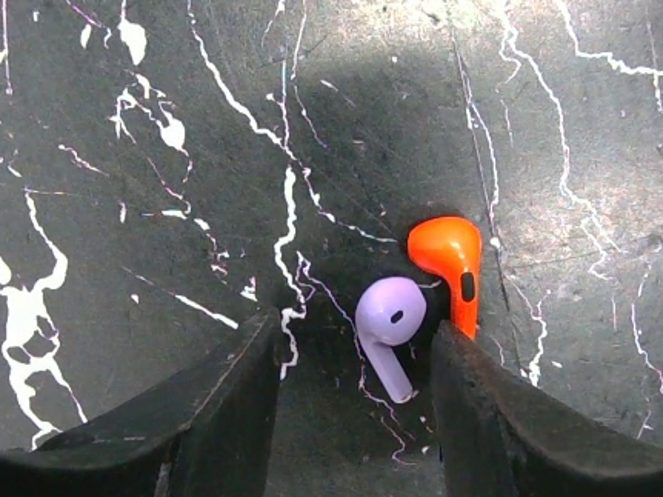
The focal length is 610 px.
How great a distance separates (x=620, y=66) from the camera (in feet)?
0.427

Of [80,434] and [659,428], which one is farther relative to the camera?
[659,428]

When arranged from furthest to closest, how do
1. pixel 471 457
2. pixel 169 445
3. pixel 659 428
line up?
1. pixel 659 428
2. pixel 471 457
3. pixel 169 445

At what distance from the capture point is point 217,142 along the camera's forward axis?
143 millimetres

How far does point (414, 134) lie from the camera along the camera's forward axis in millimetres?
138

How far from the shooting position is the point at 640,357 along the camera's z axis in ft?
0.483

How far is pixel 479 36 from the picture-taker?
13.1 centimetres

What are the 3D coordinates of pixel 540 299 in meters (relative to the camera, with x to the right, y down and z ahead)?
(0.051, 0.012, 0.146)

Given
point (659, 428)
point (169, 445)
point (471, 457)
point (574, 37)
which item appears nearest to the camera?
point (169, 445)

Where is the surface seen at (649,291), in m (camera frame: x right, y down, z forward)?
(0.078, 0.011, 0.143)

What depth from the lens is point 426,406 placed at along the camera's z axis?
0.512 ft

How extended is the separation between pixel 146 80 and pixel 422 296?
0.081 metres

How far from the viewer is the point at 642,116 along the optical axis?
0.132 meters

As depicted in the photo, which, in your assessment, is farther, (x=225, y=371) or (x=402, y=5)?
(x=402, y=5)

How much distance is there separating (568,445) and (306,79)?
9.7 centimetres

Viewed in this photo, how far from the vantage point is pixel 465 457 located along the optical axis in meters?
0.097

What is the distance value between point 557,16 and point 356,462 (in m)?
0.121

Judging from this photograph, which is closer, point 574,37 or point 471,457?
point 471,457

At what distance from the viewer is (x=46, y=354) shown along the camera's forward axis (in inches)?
6.38

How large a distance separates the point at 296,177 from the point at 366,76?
0.093ft

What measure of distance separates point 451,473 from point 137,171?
0.098m

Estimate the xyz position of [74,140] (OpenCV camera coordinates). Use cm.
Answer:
(-6.1, -2.5, 14.6)

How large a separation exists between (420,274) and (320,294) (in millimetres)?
25
